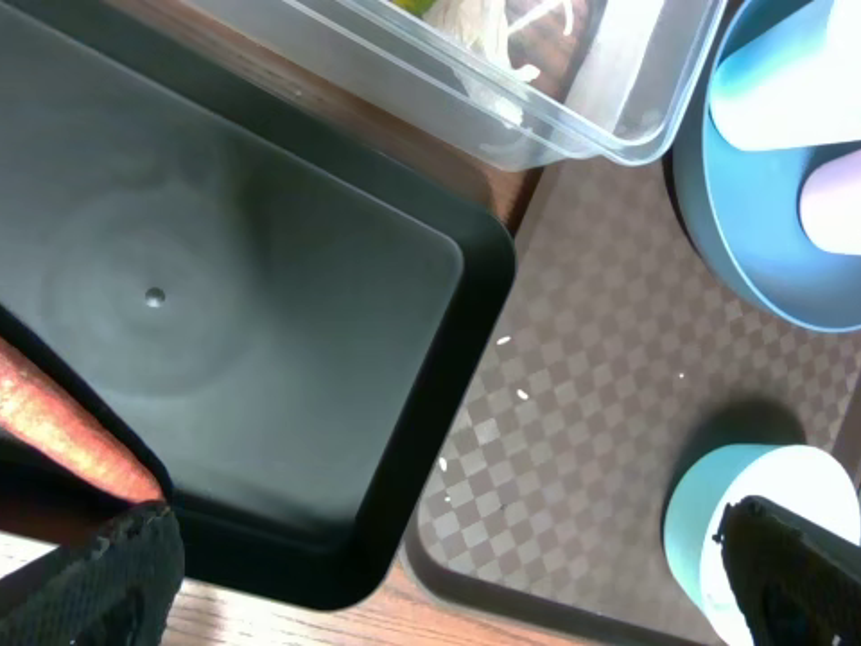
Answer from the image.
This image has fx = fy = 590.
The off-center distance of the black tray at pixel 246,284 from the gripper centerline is 3.5 inches to the left.
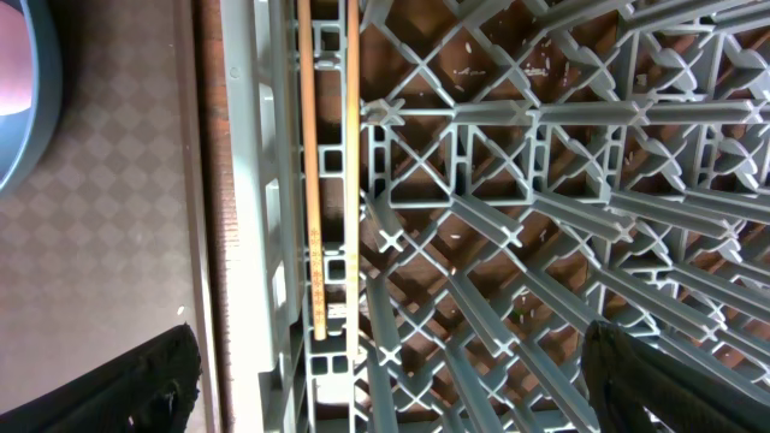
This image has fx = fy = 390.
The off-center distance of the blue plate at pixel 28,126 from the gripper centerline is 6.3 inches to the left.
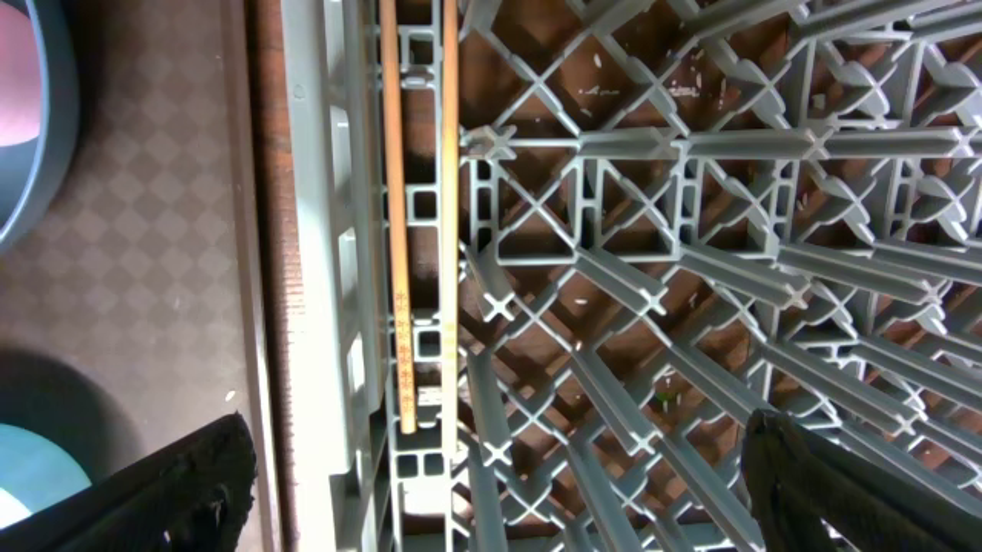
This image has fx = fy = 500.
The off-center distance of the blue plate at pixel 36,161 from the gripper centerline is 6.3 inches to the left.
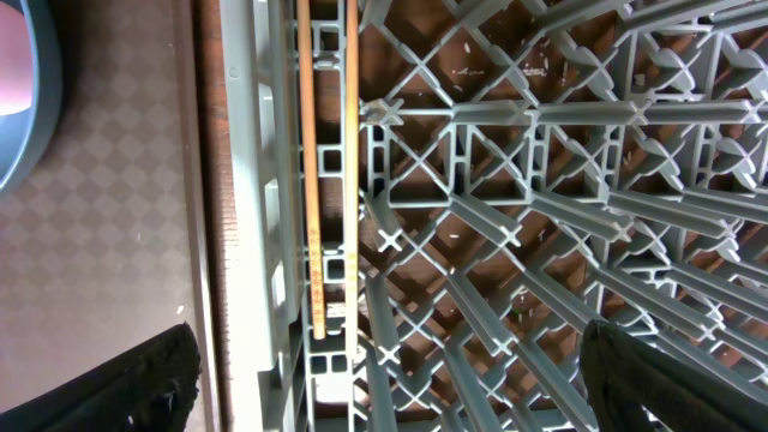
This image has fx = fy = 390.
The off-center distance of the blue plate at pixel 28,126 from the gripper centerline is 6.3 inches to the left.
